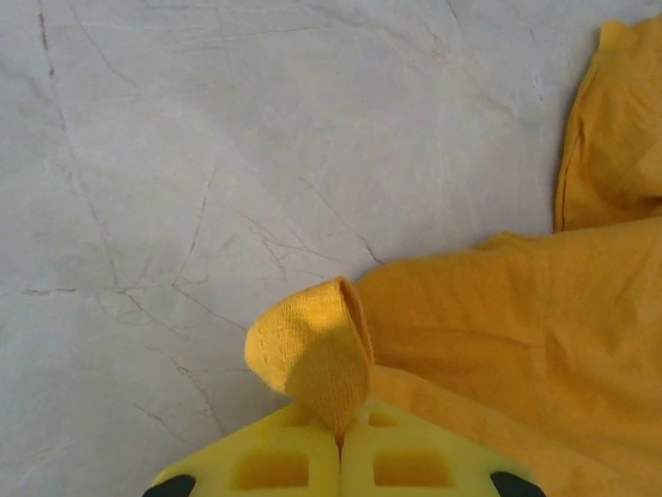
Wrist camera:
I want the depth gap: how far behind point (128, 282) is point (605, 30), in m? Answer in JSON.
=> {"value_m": 0.084}
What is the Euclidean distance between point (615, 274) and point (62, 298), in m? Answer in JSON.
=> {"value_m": 0.196}
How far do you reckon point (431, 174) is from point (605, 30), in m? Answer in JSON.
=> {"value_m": 0.125}
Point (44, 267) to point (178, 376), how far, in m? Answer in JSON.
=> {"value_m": 0.046}
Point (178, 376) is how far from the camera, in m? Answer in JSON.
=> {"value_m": 0.135}
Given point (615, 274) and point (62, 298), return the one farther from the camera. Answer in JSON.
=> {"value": "point (615, 274)"}
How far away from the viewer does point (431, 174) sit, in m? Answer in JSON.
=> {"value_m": 0.174}
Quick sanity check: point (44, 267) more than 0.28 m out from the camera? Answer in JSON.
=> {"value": false}
